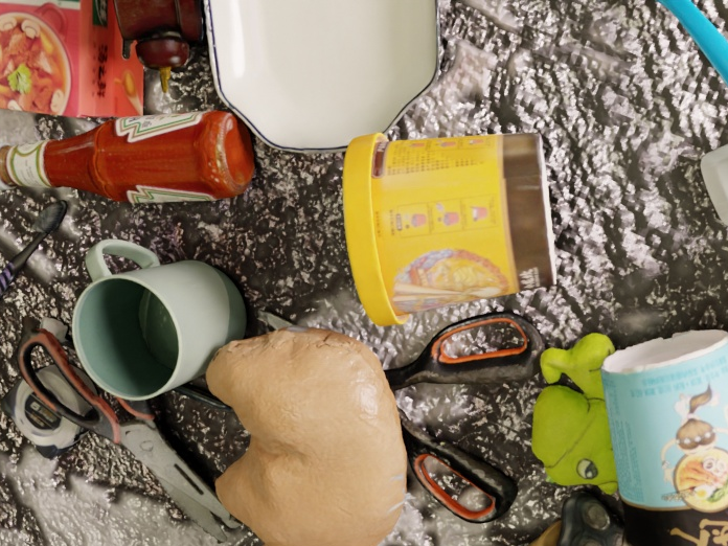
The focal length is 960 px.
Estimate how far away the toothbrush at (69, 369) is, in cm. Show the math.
Opposite edges: (39, 324), (230, 409)
Real size parallel to the image plane: about 16.1 cm
Size in the image = sqrt((230 - 39)^2 + (409 - 324)^2) = 209 px
Distance = focal length * real size / size in the image = 960 * 16.1 / 209 = 74.0 cm
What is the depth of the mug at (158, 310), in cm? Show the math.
Opposite edges: (71, 319), (246, 319)
Real size parallel to the image plane: about 12.2 cm
Size in the image = 246 - 71 = 175 px
Distance = focal length * real size / size in the image = 960 * 12.2 / 175 = 66.9 cm
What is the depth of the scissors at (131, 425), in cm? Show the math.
Opposite edges: (16, 353), (226, 540)
Real size parallel to the image plane: about 21.3 cm
Size in the image = sqrt((226 - 16)^2 + (540 - 353)^2) = 281 px
Distance = focal length * real size / size in the image = 960 * 21.3 / 281 = 72.8 cm
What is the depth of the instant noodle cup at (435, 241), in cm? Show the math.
Opposite edges: (344, 229), (552, 229)
Real size parallel to the image plane: about 12.8 cm
Size in the image = 552 - 344 = 208 px
Distance = focal length * real size / size in the image = 960 * 12.8 / 208 = 59.1 cm
